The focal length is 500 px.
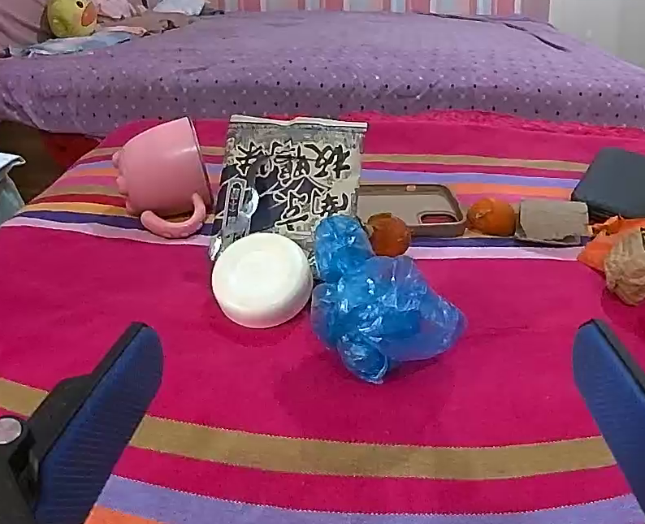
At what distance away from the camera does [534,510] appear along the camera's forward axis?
0.593 feet

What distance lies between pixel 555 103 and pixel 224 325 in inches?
39.67

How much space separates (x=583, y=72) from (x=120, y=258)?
1146mm

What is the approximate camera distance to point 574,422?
216 mm

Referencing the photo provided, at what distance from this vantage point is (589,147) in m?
0.50

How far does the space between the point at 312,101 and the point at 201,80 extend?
0.927 ft

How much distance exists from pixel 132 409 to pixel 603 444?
0.21 meters

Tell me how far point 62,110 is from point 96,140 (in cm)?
13.8

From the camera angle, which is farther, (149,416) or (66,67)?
(66,67)

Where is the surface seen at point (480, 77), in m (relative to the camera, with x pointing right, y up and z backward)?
(0.357, 0.413, -1.044)

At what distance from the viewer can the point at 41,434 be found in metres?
0.07

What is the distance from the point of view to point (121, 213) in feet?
1.36

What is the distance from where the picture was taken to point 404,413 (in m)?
0.23

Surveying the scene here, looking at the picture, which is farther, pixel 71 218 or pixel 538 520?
pixel 71 218

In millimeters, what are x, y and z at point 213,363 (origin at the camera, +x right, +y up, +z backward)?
(-59, -56, -266)

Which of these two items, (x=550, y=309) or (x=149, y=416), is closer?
(x=149, y=416)

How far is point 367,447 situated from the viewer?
0.718ft

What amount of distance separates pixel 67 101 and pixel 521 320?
1.30m

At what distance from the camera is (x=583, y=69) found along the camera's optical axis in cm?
108.3

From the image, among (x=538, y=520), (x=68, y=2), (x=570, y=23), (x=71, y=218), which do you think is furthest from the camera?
(x=570, y=23)

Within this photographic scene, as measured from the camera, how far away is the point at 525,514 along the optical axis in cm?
18.0

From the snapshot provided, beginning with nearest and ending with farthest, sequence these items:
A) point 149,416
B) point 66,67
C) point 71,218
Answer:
point 149,416, point 71,218, point 66,67

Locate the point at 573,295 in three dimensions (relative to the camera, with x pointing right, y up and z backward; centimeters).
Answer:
(16.3, -2.6, -30.2)
